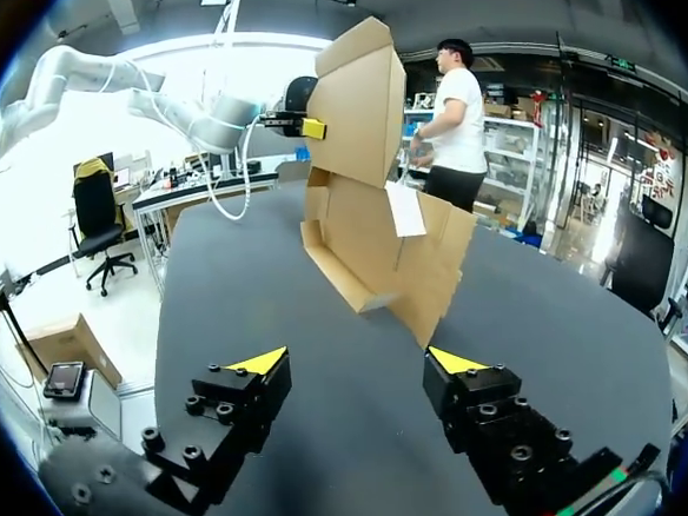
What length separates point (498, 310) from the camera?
0.268 metres

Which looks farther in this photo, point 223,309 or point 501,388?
point 223,309

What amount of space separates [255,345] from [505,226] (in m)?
2.718

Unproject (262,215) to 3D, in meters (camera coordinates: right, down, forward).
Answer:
(-0.207, -0.108, 0.597)

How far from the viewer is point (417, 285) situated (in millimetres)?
234

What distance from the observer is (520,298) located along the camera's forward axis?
287 mm

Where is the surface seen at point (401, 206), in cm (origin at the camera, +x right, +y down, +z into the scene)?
(5.1, -4.7, 21.8)

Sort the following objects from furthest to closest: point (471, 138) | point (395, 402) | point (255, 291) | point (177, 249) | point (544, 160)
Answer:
point (544, 160), point (471, 138), point (177, 249), point (255, 291), point (395, 402)

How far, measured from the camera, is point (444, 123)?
107.4 centimetres

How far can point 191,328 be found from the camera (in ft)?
0.764

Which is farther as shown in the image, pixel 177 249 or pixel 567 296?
pixel 177 249

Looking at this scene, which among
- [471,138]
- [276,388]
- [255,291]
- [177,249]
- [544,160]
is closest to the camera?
[276,388]

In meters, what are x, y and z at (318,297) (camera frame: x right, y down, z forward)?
(-0.031, 0.047, 0.297)

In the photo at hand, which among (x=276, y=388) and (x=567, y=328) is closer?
(x=276, y=388)

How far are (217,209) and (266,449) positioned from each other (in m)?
0.688

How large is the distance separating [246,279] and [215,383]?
0.277 meters

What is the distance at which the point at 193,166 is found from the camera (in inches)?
75.72

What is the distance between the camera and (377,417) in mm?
156

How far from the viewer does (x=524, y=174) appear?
2079 millimetres

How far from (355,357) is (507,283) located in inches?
10.79

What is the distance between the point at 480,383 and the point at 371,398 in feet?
0.431

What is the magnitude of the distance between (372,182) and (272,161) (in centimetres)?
260.9

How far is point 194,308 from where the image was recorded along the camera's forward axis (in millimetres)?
265
